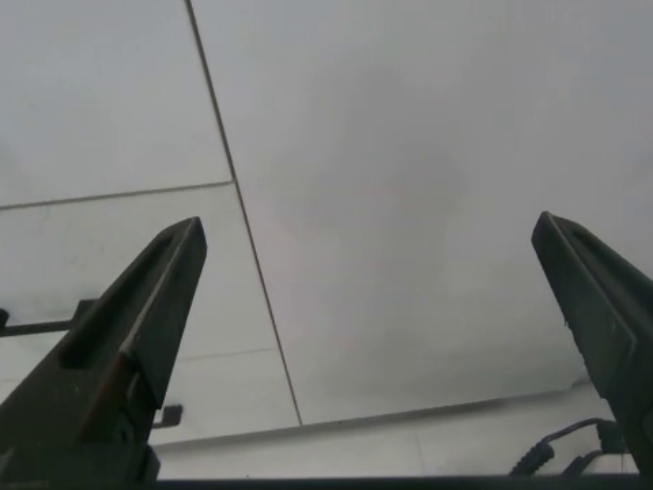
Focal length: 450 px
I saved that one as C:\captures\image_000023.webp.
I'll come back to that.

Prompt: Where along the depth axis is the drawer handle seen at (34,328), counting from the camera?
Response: 37.5 centimetres.

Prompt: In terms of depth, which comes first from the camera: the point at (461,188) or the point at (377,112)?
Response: The point at (377,112).

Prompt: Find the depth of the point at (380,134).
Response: 28.0 centimetres.

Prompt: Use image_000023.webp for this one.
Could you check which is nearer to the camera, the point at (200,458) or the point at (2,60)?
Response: The point at (2,60).

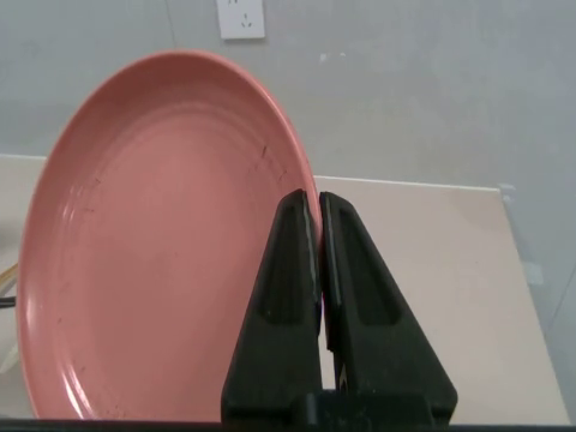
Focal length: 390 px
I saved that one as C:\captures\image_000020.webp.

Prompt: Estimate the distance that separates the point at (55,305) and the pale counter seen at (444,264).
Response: 54.9 centimetres.

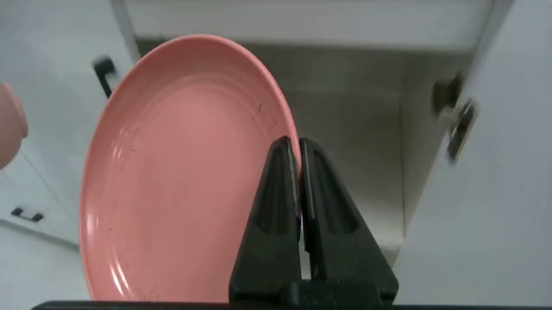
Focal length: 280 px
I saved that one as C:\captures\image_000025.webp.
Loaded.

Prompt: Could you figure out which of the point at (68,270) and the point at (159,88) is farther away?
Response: The point at (68,270).

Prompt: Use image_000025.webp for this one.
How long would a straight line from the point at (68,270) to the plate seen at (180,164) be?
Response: 104.3 centimetres.

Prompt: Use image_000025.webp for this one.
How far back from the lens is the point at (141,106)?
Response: 19.2 centimetres.

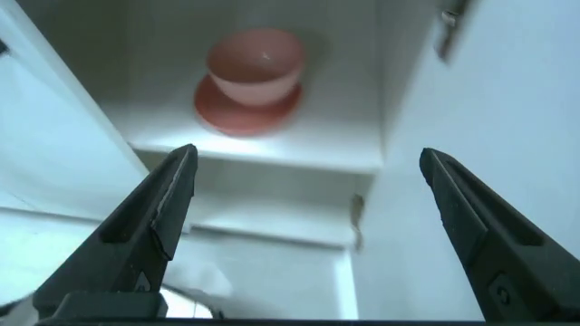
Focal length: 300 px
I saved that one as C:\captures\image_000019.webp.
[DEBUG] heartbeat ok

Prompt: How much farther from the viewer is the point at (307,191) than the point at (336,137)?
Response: 27.3 centimetres.

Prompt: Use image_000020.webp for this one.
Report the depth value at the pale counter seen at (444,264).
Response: 60.9 centimetres.

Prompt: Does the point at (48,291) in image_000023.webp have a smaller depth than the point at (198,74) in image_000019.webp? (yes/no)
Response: Yes.

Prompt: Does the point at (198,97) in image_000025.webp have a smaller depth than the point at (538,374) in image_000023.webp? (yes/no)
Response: Yes.

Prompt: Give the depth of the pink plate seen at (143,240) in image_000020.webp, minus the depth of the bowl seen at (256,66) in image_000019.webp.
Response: -32.9 centimetres.

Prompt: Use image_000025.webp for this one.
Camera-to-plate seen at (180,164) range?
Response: 18.2 centimetres.

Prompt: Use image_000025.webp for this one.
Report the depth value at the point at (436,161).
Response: 30.9 centimetres.

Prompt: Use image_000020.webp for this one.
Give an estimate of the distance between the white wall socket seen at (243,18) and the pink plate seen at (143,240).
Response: 61.2 centimetres.

